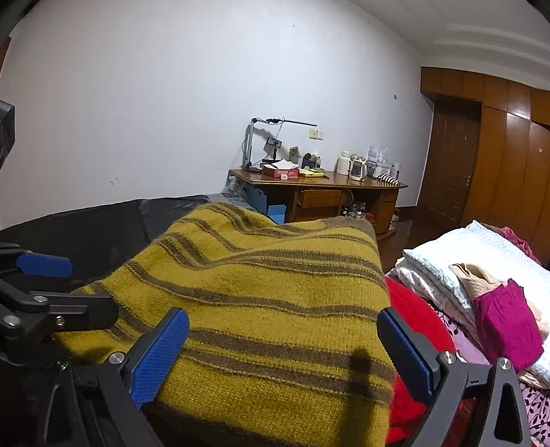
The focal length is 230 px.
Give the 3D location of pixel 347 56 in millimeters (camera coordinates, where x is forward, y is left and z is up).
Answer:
(1872, -718, 1745)

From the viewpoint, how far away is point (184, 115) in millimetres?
1487

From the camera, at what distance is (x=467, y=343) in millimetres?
446

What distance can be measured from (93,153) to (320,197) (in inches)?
67.10

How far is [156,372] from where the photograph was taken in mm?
65

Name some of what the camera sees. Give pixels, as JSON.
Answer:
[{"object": "red cloth", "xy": [414, 314]}, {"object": "white bed", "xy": [541, 307]}]

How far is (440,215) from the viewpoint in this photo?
2887 mm

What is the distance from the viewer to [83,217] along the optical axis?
42.5 cm

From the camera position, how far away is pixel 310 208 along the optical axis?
1707 mm

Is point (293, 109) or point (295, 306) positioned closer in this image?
point (295, 306)

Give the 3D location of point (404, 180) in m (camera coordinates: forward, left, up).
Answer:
(2.929, -1.833, 0.640)

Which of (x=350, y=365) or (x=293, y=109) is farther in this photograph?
(x=293, y=109)

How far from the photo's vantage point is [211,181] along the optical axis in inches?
70.30

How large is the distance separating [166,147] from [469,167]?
363.3 cm

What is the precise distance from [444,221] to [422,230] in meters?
0.505

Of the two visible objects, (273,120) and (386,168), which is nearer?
(273,120)

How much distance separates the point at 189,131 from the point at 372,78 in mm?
2059

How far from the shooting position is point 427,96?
2640mm
